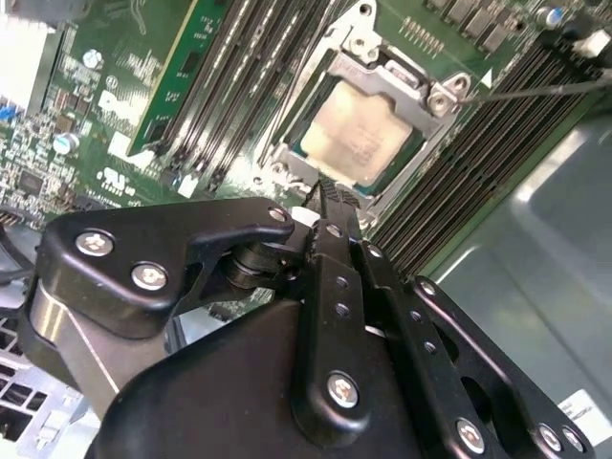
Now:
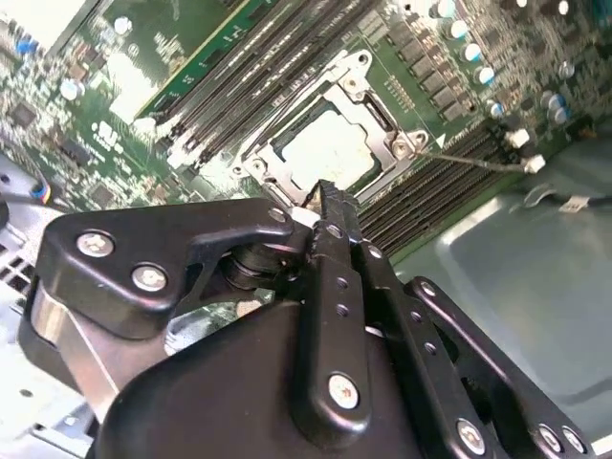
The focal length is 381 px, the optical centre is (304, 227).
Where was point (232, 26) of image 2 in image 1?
[199, 18]
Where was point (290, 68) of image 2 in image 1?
[282, 48]
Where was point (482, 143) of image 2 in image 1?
[542, 67]
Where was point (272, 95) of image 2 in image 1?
[270, 85]
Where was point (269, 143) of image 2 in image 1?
[282, 142]
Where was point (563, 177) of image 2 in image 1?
out of view
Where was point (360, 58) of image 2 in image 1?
[362, 9]
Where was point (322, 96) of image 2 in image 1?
[327, 71]
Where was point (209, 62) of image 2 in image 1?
[190, 70]
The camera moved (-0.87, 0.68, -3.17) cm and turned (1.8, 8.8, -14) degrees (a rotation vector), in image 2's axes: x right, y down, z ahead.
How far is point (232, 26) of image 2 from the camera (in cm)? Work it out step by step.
Same point in image 1: (199, 18)
Lens distortion: small
Without the rotation = (199, 18) rotated by (-1.8, -8.8, 14) degrees = (191, -2)
Shift in x = 191 - 232 = -41 px
Pixels from centre = 191 - 304 = -113 px
Depth = (focal length × move right - pixels from centre × move ahead) / shift = (381 × (-0.87) - (-113) × (-3.17)) / (-41) = (-331.47 - 358.21) / (-41) = -689.68 / (-41) = 16.8 cm
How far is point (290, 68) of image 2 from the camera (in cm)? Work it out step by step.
Same point in image 1: (282, 48)
Lens distortion: small
Without the rotation = (282, 48) rotated by (-1.8, -8.8, 14) degrees = (267, 53)
Shift in x = 267 - 290 = -23 px
Pixels from centre = 267 - 304 = -37 px
Depth = (focal length × move right - pixels from centre × move ahead) / shift = (381 × (-0.87) - (-37) × (-3.17)) / (-23) = (-331.47 - 117.29) / (-23) = -448.76 / (-23) = 19.5 cm
